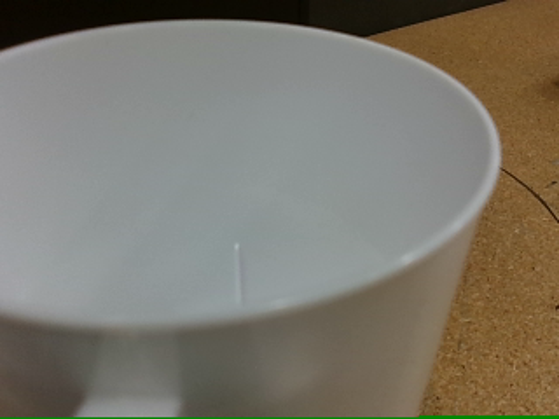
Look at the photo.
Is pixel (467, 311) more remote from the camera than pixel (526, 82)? no
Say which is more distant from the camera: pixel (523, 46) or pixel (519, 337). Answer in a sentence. Given pixel (523, 46) and pixel (519, 337), the farther one from the lens is pixel (523, 46).
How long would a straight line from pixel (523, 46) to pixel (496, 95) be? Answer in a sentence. The Euclidean distance from pixel (523, 46) to pixel (496, 95) measures 5.4 inches.
